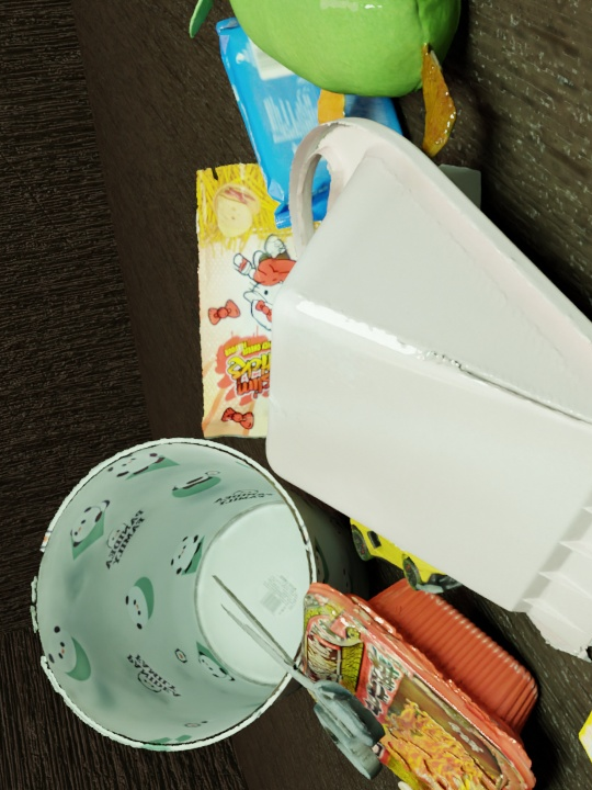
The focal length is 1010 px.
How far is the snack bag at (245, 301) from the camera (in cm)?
77.3
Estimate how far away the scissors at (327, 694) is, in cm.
68.1
